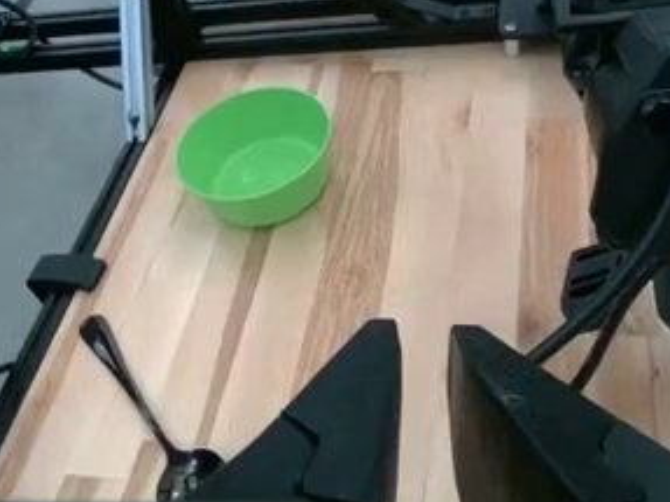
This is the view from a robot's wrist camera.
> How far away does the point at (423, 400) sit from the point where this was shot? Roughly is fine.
0.45 m
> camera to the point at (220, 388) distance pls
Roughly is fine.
0.48 m
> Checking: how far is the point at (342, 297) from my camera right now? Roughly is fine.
0.51 m
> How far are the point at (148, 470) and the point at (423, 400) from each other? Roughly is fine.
0.17 m
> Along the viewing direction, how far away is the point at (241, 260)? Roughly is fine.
0.55 m
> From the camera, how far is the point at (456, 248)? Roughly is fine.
0.51 m
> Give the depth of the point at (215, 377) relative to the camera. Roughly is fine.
0.49 m
